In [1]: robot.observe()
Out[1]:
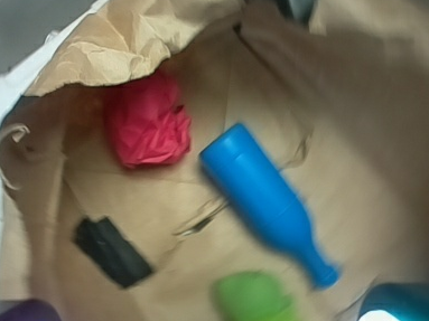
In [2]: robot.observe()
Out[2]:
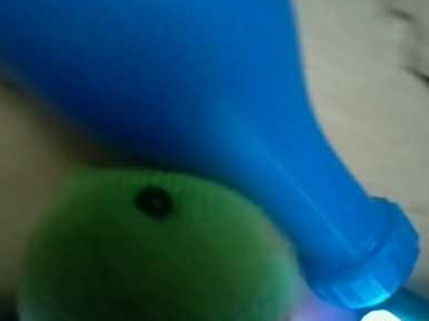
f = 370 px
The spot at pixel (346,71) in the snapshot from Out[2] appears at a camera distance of 58 millimetres.
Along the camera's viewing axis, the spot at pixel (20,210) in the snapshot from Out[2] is 58 millimetres out.
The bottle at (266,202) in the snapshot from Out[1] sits 213 millimetres from the camera.
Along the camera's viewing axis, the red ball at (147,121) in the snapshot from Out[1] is 207 millimetres out.
